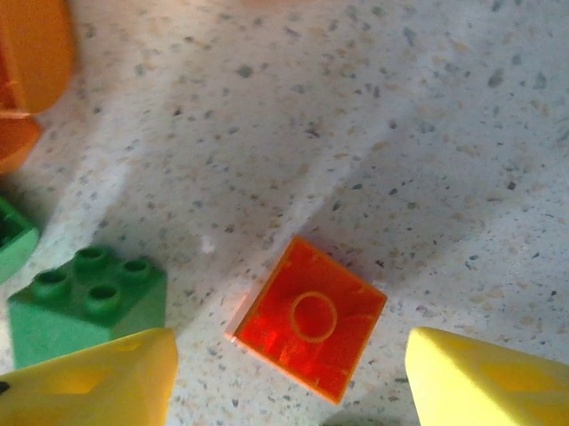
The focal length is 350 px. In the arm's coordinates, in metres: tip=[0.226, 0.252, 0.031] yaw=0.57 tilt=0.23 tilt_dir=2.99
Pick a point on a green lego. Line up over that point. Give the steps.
Green lego: at (93, 301)
Where the gripper would land: (291, 345)
Offset right in the image ~ -0.053 m
Offset up in the image ~ 0.012 m
Image right, in the arm's axes = (cos(yaw), sin(yaw)) = (cos(0.57), sin(0.57)) = (0.842, 0.540)
Image up, in the arm's axes = (-sin(yaw), cos(yaw)) = (-0.540, 0.842)
Move = offset right * image right + offset up * image up = -0.053 * (0.842, 0.540) + 0.012 * (-0.540, 0.842) = (-0.051, -0.019) m
New position = tip + move = (0.226, 0.252) + (-0.051, -0.019) = (0.175, 0.233) m
Distance to move = sqrt((-0.051)**2 + (-0.019)**2) = 0.054 m
Already lined up (within 0.02 m)? 0.054 >= 0.02, so no
